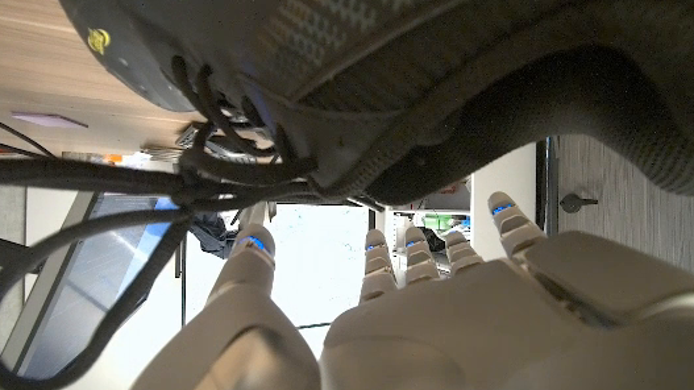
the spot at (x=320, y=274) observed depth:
2.0 metres.
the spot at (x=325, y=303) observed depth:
2.0 metres.
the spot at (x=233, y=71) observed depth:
0.1 metres.
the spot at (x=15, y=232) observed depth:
1.7 metres.
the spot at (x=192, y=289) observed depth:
1.8 metres.
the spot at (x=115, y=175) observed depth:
0.1 metres.
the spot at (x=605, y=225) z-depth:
1.2 metres.
